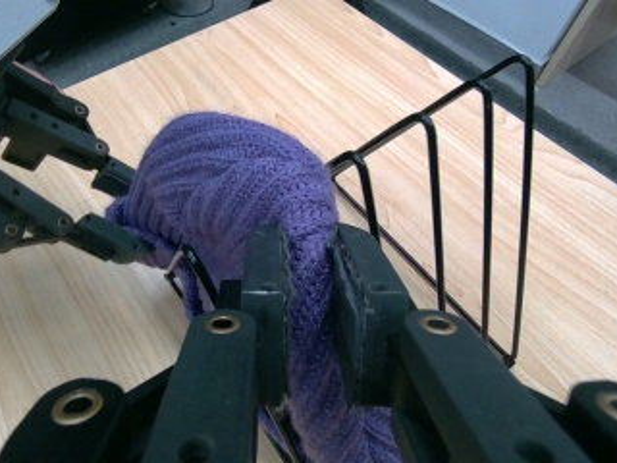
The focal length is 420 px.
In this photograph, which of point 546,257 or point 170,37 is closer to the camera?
point 546,257

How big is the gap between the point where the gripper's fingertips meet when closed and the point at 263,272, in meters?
0.032

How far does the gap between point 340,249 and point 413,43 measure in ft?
5.061

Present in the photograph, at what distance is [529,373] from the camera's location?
28.8cm

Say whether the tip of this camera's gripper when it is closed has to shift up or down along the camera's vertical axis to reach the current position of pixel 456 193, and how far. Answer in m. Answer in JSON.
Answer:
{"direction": "up", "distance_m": 0.038}

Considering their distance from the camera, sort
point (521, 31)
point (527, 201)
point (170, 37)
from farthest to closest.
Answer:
point (170, 37)
point (521, 31)
point (527, 201)

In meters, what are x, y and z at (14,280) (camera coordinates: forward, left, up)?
(0.295, 0.221, -0.037)

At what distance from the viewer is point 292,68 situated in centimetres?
43.4

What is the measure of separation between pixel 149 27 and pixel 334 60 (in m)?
1.292

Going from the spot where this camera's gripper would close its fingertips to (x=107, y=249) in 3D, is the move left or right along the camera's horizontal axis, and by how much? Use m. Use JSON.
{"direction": "left", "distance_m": 0.101}

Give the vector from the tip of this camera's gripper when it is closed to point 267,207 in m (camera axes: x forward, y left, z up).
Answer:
(0.008, 0.011, 0.013)

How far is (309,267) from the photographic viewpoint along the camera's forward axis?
9.9 centimetres

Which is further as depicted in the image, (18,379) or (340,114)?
(340,114)

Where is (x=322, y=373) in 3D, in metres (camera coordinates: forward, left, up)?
(0.093, -0.003, -0.031)

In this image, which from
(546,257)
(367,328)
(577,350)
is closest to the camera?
(367,328)

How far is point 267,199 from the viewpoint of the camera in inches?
4.77

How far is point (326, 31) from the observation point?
1.541 ft

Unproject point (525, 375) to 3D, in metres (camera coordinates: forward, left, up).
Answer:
(0.287, -0.141, -0.094)

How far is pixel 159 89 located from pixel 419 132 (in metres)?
0.257

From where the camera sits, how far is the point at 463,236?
341mm

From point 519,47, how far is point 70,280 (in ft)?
4.650

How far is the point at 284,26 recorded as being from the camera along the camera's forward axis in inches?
18.56

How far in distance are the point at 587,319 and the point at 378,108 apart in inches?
9.52

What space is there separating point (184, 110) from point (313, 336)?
354mm

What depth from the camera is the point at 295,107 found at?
15.96 inches

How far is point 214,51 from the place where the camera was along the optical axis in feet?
1.449

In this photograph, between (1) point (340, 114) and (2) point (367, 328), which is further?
(1) point (340, 114)
